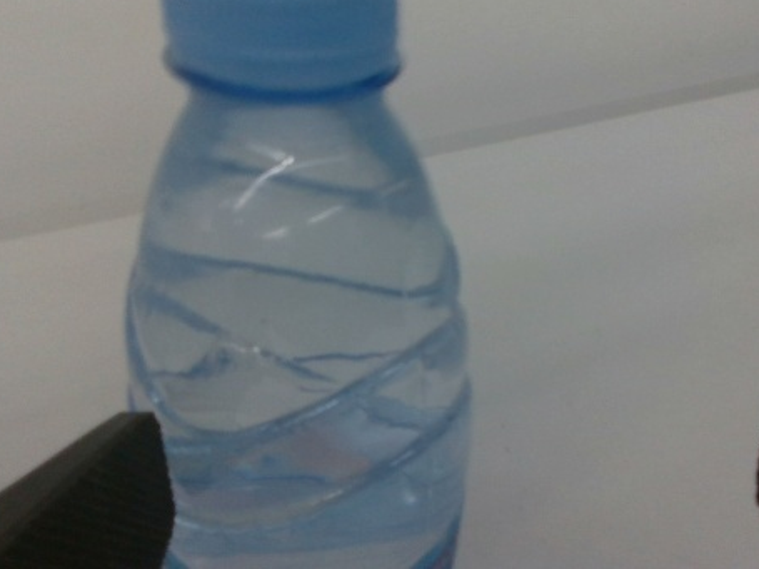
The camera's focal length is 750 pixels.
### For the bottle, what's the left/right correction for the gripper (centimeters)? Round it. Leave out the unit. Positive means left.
4

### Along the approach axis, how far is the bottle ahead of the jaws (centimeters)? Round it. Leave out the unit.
11

